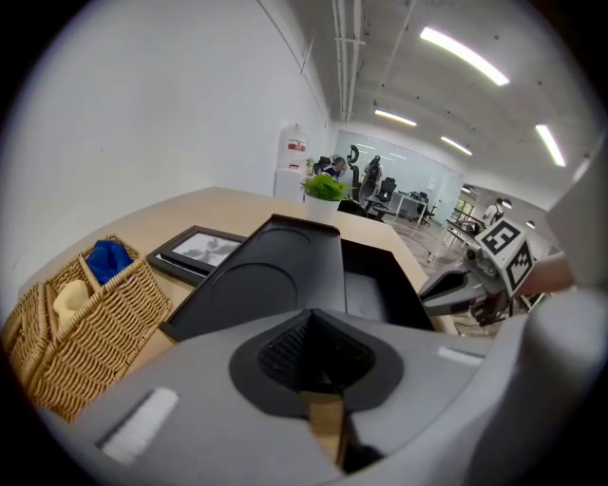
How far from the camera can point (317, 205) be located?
378mm

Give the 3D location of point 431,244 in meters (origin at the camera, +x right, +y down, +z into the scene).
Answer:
(2.942, 0.058, 2.723)

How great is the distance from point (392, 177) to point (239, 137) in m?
4.547

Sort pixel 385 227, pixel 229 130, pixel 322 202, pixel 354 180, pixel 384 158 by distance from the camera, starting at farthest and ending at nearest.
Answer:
1. pixel 384 158
2. pixel 354 180
3. pixel 229 130
4. pixel 385 227
5. pixel 322 202

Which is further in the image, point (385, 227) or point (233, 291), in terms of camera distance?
point (385, 227)

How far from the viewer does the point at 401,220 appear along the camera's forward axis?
3831 millimetres

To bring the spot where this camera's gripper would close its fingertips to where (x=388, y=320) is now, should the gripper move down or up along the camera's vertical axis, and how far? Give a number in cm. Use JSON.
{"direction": "down", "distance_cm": 6.8}

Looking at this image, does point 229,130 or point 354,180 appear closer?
point 229,130

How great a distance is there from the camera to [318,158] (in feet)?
10.873

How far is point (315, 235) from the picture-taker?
24.3 cm

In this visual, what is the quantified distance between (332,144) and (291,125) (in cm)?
336.2

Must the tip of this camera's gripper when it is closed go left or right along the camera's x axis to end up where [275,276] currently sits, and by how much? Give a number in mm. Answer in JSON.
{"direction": "left", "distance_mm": 40}

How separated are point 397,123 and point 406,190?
2.106 m

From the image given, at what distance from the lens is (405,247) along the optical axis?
0.437 meters

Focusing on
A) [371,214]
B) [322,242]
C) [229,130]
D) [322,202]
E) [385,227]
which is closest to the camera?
[322,242]

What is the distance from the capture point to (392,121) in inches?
123.47

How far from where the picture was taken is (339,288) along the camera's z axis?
0.148 m

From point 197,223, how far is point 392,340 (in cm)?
45.8

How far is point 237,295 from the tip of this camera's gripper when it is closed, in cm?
7.1

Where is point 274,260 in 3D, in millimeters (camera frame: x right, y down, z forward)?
(-39, 23, 170)

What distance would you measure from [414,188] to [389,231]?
4.791m

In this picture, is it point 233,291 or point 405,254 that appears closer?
point 233,291

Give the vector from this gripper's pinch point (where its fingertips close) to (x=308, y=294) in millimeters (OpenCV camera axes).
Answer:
(-6, -2, 24)

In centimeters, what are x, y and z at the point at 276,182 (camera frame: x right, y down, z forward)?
(-32.5, -66.0, 150.5)

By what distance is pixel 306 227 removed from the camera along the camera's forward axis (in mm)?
262

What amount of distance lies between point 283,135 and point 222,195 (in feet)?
3.719

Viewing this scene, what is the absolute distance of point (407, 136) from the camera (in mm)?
3214
